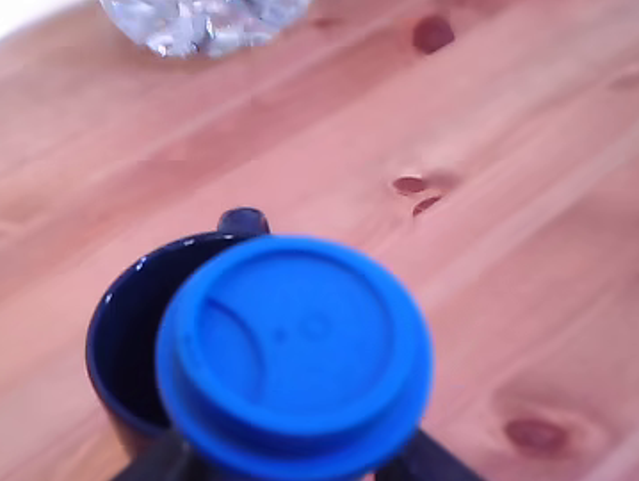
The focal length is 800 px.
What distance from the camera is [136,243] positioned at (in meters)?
0.404

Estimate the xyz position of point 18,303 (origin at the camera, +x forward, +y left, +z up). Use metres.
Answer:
(0.381, 0.146, -0.031)

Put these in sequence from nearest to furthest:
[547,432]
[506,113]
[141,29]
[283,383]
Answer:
[283,383]
[547,432]
[506,113]
[141,29]

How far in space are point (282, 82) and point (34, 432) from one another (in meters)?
0.260

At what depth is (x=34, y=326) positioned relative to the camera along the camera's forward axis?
370 millimetres

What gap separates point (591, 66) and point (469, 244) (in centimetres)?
16.0

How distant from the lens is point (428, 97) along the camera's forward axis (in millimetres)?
471

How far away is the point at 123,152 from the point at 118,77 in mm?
78

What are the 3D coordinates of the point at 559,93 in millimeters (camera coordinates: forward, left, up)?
(463, -133, 82)

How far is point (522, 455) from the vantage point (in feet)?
1.021

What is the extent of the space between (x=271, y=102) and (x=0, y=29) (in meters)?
0.224

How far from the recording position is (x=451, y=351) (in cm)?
34.6

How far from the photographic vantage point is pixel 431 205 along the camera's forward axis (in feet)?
1.342

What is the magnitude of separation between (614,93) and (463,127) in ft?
0.281

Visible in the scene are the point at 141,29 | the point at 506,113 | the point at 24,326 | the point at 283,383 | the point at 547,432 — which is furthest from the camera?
the point at 141,29

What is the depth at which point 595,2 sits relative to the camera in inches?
20.64

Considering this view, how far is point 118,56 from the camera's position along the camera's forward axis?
0.530m

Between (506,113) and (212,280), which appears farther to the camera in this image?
(506,113)

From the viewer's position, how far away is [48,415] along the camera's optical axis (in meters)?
0.335

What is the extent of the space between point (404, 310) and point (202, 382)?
0.029 meters

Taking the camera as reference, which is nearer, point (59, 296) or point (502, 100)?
point (59, 296)

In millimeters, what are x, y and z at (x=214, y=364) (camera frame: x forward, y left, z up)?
(101, 13, -16)

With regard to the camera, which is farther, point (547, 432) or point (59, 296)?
point (59, 296)
